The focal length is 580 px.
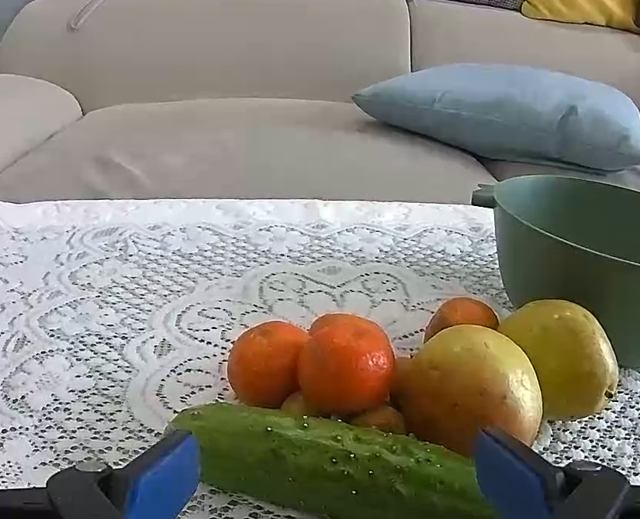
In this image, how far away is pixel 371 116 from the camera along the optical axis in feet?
2.96

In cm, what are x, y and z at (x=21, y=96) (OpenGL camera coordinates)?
(-58.6, 32.9, -100.1)

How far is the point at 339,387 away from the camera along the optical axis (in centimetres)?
24.6

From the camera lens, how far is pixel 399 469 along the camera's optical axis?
0.21m

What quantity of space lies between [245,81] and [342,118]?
391mm

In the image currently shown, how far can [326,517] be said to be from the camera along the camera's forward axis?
222mm

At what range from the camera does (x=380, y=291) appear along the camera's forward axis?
0.43 metres

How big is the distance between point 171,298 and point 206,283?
0.108 feet

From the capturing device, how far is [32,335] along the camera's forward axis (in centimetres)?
34.0

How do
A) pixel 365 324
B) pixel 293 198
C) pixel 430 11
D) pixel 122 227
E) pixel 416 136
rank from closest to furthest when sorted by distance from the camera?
1. pixel 365 324
2. pixel 122 227
3. pixel 293 198
4. pixel 416 136
5. pixel 430 11

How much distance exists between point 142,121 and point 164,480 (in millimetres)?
888

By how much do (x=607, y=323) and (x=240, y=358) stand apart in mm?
209

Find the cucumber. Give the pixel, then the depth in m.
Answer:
(342,470), 0.212 m

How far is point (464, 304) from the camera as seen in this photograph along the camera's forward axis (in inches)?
12.57

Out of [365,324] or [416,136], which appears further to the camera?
[416,136]

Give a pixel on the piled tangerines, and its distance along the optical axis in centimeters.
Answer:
(346, 366), 24.7 centimeters

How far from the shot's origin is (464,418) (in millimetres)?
235

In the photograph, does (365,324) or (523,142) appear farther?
(523,142)

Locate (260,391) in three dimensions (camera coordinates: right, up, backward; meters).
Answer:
(-0.028, -0.062, -0.268)
